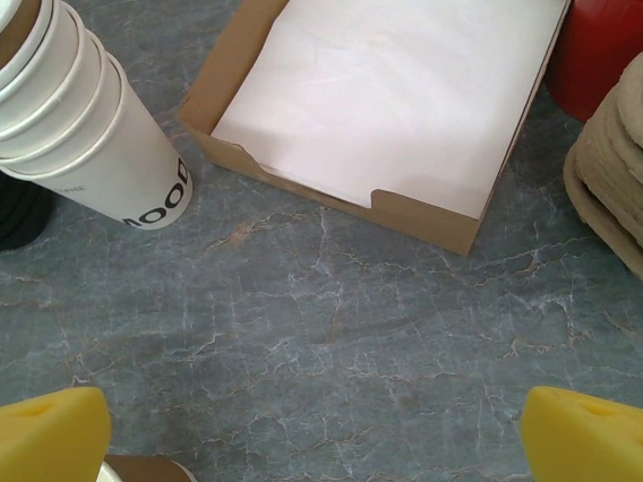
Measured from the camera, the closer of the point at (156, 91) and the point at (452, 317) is the point at (452, 317).
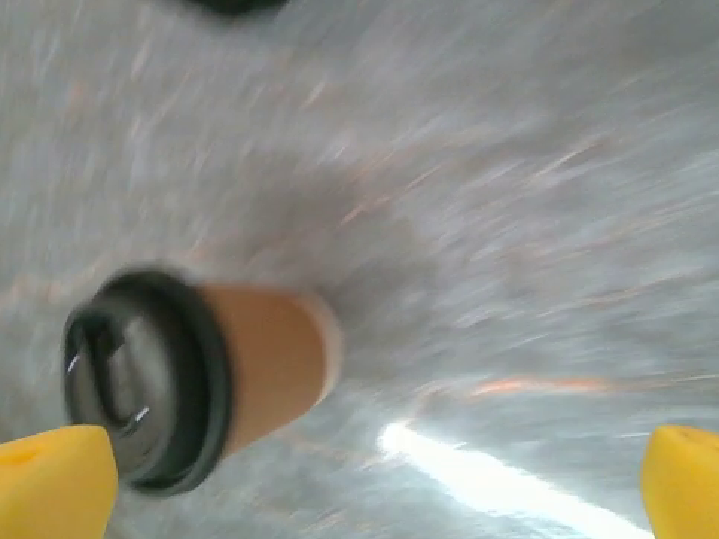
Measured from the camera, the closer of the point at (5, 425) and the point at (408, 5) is the point at (408, 5).
